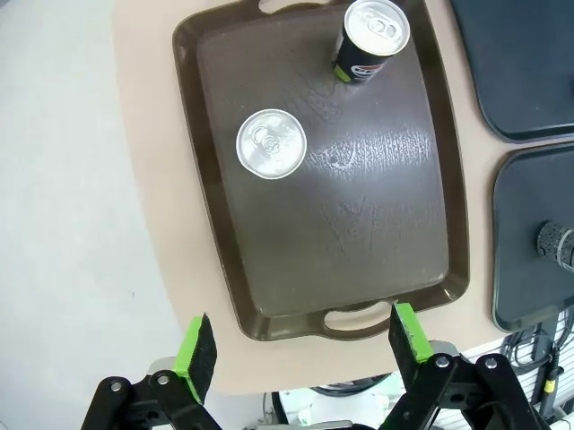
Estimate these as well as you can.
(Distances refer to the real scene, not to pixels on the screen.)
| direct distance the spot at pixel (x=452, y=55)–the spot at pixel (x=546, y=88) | 6.3 in. |
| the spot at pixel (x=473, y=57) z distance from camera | 12.3 in. |
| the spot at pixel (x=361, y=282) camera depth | 15.1 in. |
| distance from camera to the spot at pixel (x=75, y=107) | 13.4 in. |
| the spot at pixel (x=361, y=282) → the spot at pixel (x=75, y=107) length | 17.2 in. |
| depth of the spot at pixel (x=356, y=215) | 14.3 in. |
